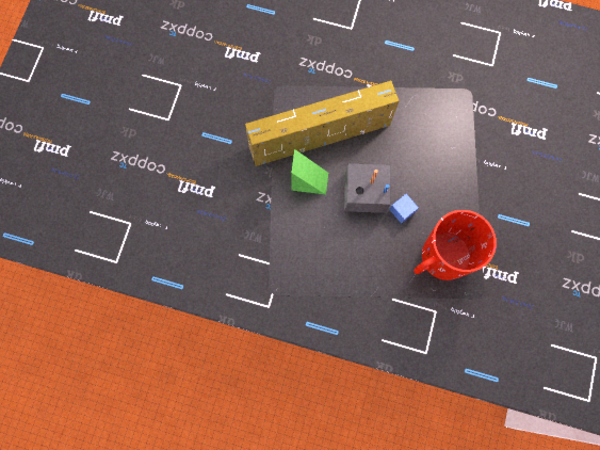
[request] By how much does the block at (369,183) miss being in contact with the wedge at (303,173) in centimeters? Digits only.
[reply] 3.0
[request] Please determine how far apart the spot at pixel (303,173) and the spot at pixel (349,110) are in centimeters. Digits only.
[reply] 12.9
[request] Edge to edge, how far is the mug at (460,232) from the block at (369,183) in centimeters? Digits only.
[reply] 8.2
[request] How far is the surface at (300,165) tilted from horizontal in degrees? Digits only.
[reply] 59
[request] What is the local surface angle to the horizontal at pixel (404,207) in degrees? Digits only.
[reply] 1
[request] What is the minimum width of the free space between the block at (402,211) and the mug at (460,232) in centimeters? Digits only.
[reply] 4.7
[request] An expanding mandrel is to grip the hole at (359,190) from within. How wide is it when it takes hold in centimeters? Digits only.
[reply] 1.4
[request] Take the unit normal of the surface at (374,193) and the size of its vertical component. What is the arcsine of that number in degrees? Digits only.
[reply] 90
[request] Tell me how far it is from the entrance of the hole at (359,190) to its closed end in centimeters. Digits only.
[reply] 1.5
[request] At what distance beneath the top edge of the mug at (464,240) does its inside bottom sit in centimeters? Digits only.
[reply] 12.5
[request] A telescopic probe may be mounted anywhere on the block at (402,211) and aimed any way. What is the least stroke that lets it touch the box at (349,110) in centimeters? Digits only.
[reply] 13.6
